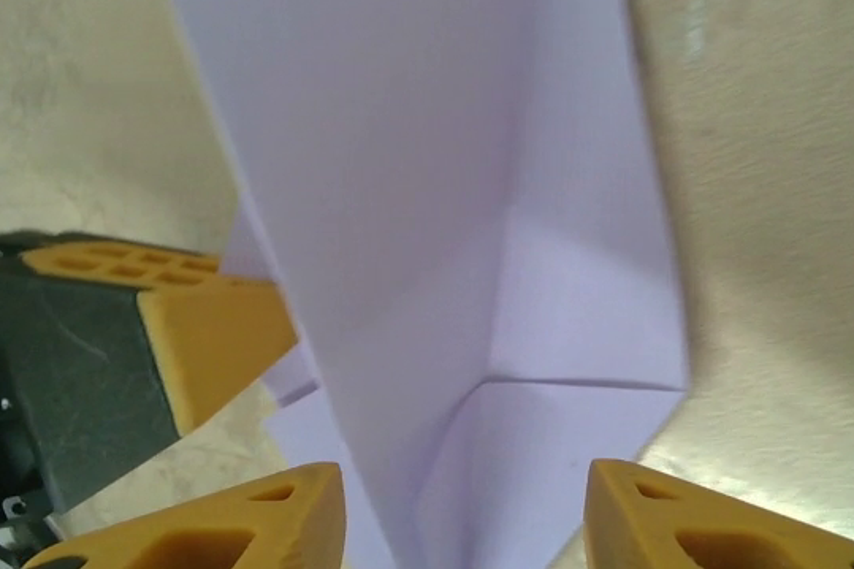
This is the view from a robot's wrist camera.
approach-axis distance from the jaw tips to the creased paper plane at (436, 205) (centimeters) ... 5.5
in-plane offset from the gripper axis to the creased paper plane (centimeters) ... left: 0.7 and up: 2.4
